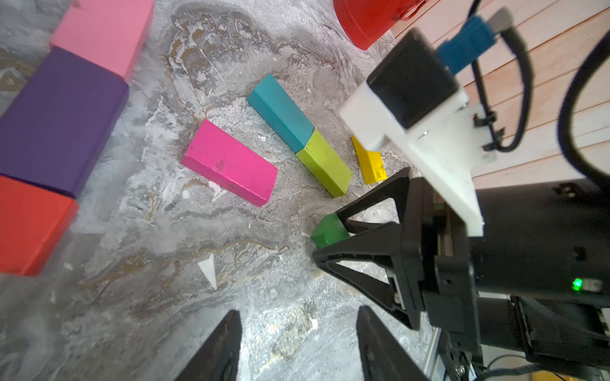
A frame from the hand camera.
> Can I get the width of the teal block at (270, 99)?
1.2 inches
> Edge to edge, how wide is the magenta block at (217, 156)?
1.2 inches
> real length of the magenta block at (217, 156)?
2.3 inches
